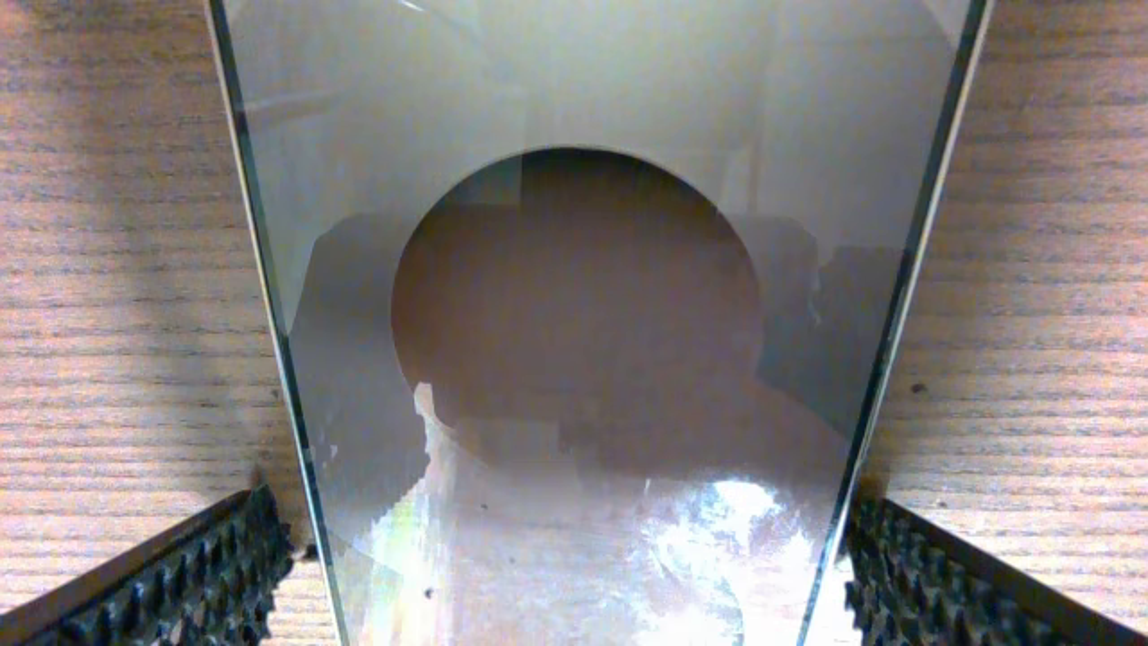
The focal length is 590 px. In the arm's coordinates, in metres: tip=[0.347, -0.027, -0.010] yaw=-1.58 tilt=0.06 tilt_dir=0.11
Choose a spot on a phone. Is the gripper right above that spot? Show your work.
Phone: pixel (592, 361)
Spot straight below the gripper: (572, 529)
Gap right in the image ≈ 0.003 m
Gap up in the image ≈ 0.032 m
Image right, in the arm's axes = (cos(yaw), sin(yaw)) = (cos(-1.58), sin(-1.58)) = (-0.009, -1.000)
Image up, in the arm's axes = (-sin(yaw), cos(yaw)) = (1.000, -0.009)
Move = gap right × image right + gap up × image up = 0.003 × (-0.009, -1.000) + 0.032 × (1.000, -0.009) = (0.032, -0.003) m
New position = tip + move = (0.347, -0.027) + (0.032, -0.003) = (0.379, -0.030) m
Length of the move = √(0.032² + (-0.003)²) = 0.032 m
Lined up (within 0.02 m)? 0.032 ≥ 0.02, so no
